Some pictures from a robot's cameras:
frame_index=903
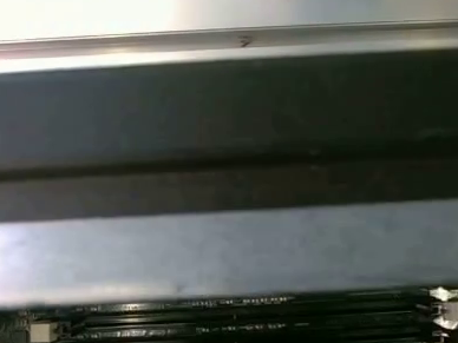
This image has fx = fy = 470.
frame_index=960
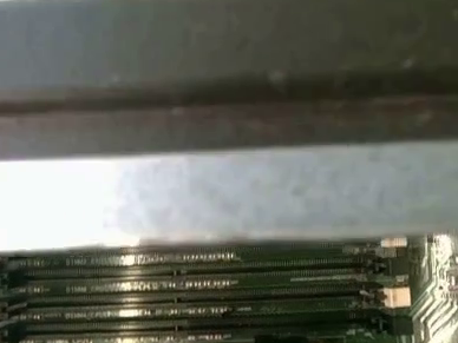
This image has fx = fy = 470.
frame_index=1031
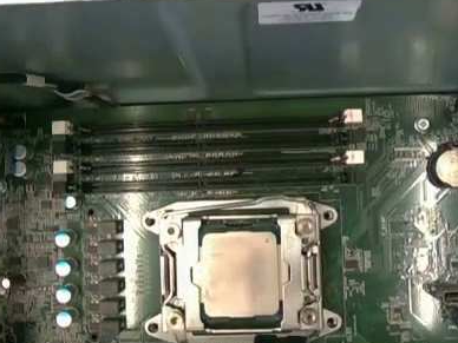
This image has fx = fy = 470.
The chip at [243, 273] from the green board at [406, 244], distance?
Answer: 87 millimetres
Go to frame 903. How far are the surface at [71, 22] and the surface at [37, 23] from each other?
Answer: 17 millimetres
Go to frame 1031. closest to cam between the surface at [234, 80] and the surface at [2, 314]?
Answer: The surface at [234, 80]
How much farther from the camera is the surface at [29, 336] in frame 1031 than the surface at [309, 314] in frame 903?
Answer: 74 millimetres
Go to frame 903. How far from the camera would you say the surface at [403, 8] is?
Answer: 221 millimetres
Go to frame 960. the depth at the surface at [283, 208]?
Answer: 33 millimetres
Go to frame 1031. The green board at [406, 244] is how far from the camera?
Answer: 242 millimetres
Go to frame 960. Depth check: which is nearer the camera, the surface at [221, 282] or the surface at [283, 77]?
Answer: The surface at [283, 77]
